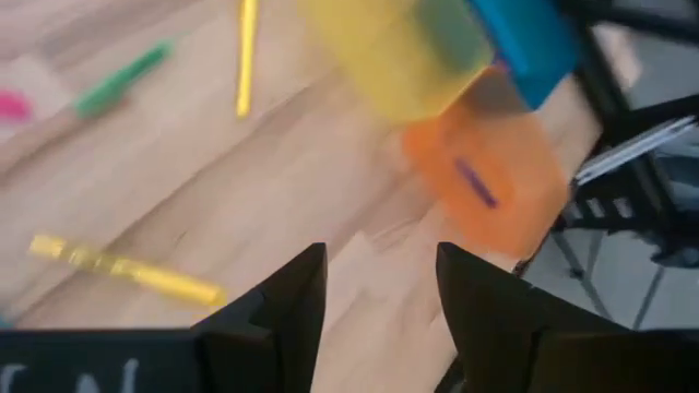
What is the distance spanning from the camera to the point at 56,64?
9.93 inches

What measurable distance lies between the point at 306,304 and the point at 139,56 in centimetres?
28.9

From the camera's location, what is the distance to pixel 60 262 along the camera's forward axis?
24.7 cm

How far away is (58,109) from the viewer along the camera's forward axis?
25.1 centimetres

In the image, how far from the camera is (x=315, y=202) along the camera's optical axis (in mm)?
339

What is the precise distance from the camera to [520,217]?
16.91 inches

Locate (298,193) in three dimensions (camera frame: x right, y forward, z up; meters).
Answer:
(-0.050, 0.331, 0.006)

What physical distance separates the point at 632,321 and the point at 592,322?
9.072 ft

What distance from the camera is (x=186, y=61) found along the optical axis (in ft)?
0.96

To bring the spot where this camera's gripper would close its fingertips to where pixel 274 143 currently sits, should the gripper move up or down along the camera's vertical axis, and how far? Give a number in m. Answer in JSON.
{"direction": "up", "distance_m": 0.070}

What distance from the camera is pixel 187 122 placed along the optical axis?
0.29 meters

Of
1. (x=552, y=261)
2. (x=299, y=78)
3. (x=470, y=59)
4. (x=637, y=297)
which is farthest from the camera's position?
(x=637, y=297)

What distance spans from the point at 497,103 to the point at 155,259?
1.237ft

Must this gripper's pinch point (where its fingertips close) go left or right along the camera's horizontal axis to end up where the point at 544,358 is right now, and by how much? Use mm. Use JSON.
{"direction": "right", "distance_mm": 21}

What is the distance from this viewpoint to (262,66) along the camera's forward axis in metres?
0.32

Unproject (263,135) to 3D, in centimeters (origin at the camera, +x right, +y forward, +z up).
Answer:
(-8.0, 31.9, 5.8)

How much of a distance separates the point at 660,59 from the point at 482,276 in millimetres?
786

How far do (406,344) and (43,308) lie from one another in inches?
12.40

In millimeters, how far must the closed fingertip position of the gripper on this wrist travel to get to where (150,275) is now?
232

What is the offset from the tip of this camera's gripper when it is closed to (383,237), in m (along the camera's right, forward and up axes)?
(0.023, 0.262, -0.020)

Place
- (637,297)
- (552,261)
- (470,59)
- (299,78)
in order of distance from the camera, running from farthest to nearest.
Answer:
(637,297)
(552,261)
(470,59)
(299,78)

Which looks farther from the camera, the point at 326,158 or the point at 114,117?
the point at 326,158

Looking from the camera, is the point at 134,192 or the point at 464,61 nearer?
the point at 134,192

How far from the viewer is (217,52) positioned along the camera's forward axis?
304 millimetres

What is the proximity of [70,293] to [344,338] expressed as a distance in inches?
8.93

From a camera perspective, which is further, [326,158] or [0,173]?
[326,158]

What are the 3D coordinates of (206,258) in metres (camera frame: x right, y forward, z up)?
(-0.121, 0.292, -0.048)
